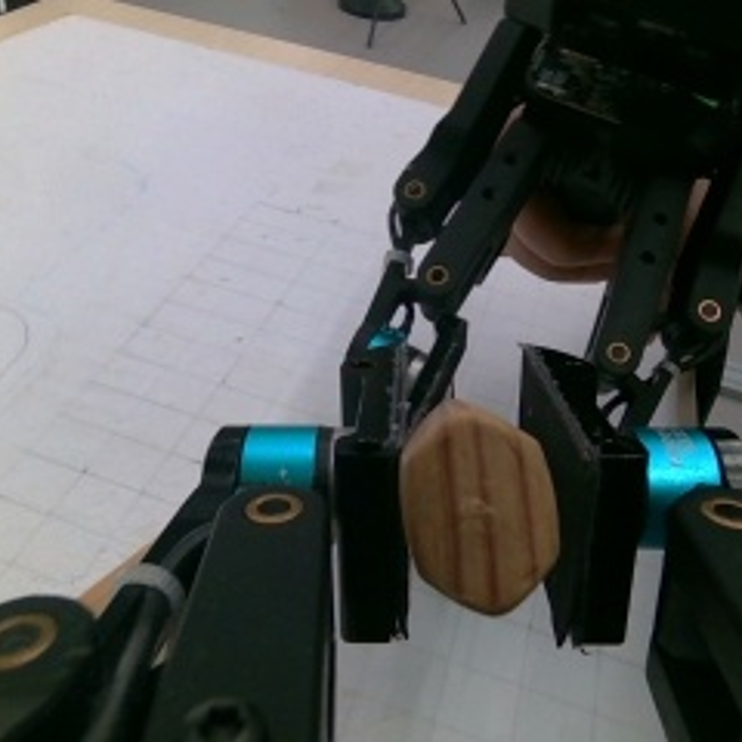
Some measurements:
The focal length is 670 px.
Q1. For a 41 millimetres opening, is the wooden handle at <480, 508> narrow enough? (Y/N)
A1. Y

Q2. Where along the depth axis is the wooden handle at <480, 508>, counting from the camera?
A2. ~0.075 metres

